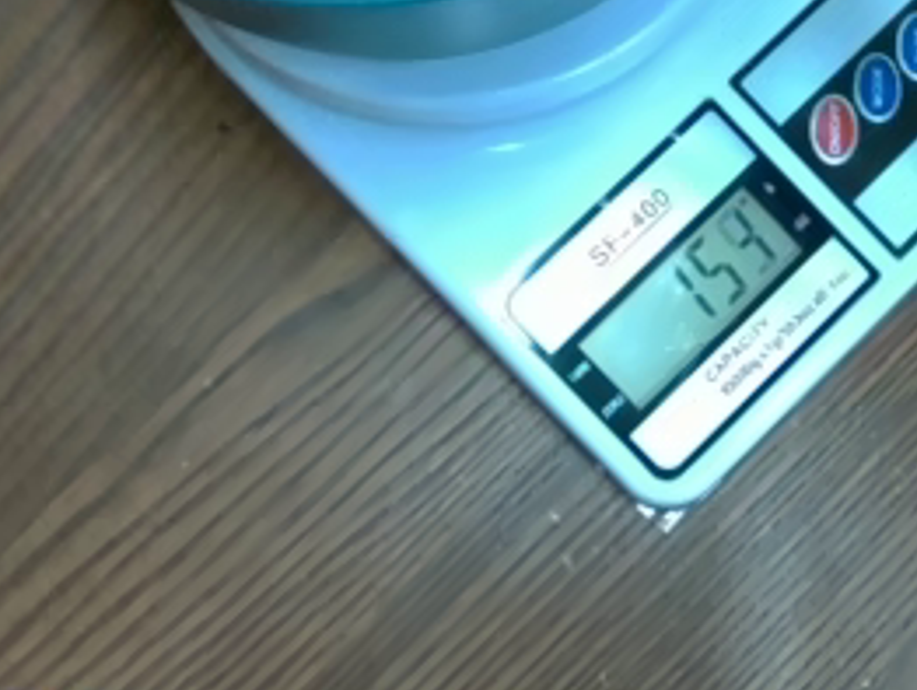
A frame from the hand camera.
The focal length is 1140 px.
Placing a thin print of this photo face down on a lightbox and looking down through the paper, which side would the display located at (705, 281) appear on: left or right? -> Left
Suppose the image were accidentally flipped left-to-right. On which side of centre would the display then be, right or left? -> Left
